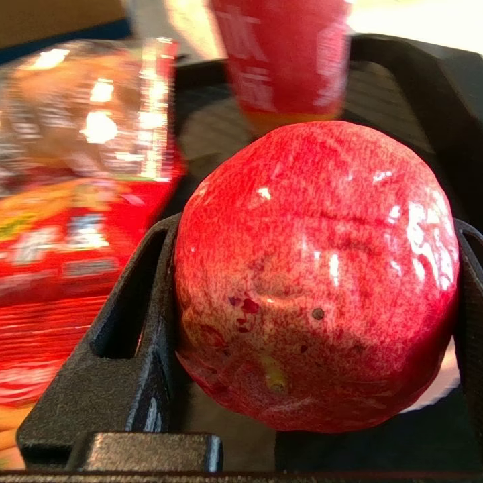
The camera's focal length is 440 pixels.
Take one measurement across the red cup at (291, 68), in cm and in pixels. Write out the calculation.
Actual span ≈ 6.4 cm
Edge pixels: (227, 68), (347, 68)
Apparent span = 347 - 227 = 120 px
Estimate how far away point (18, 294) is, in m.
0.179
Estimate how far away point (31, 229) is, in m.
0.193
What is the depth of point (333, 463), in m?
0.159
